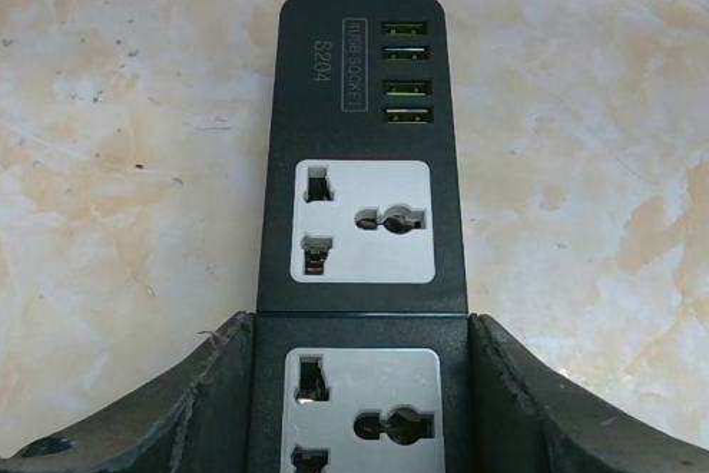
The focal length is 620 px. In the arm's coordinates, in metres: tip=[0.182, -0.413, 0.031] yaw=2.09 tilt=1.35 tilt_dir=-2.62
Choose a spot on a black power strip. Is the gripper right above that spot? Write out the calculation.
Black power strip: pixel (364, 285)
Going straight down, the gripper lands at: (364, 331)
Offset right in the picture ≈ 0.000 m
Offset up in the picture ≈ 0.007 m
Picture right, in the arm's axes = (cos(yaw), sin(yaw)) = (cos(2.09), sin(2.09)) = (-0.496, 0.868)
Picture up, in the arm's axes = (-sin(yaw), cos(yaw)) = (-0.868, -0.496)
Move = offset right * picture right + offset up * picture up = 0.000 * (-0.496, 0.868) + 0.007 * (-0.868, -0.496) = (-0.006, -0.003) m
Target = tip + move = (0.182, -0.413) + (-0.006, -0.003) = (0.176, -0.416) m
Length of the move = sqrt((-0.006)^2 + (-0.003)^2) = 0.007 m
Lined up (within 0.02 m)? 0.007 < 0.02, so yes
